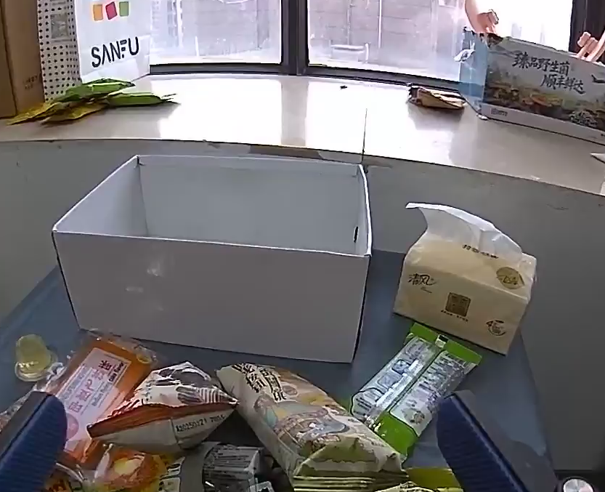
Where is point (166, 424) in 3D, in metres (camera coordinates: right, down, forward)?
(-0.071, 0.096, 0.218)

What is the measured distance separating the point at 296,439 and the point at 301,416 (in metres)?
0.026

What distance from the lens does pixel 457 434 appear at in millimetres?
99

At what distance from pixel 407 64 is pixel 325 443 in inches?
38.88

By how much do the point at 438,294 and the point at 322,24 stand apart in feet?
2.634

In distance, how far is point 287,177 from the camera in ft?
1.755

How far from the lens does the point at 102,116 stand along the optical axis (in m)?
0.687

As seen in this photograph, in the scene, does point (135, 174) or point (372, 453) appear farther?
point (135, 174)

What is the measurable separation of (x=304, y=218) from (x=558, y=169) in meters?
0.376

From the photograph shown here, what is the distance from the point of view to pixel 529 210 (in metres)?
0.523

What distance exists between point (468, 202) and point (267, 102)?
397 millimetres

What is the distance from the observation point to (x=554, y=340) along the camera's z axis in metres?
0.605

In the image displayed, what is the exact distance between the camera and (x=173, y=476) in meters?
0.249

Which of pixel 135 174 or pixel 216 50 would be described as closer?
pixel 135 174

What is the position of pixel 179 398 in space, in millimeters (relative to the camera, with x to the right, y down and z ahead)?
(-65, 82, 225)

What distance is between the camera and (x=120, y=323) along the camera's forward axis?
0.413 meters

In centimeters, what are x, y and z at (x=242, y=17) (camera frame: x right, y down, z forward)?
(-13.4, -57.0, 100.0)

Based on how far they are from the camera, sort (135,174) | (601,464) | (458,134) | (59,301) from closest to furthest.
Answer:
(59,301) < (135,174) < (458,134) < (601,464)

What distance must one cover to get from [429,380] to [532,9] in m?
0.961

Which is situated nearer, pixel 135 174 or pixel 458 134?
pixel 135 174

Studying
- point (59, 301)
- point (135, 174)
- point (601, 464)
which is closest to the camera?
point (59, 301)

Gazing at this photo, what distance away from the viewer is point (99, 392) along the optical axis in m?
0.307

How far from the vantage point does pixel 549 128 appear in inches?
29.31
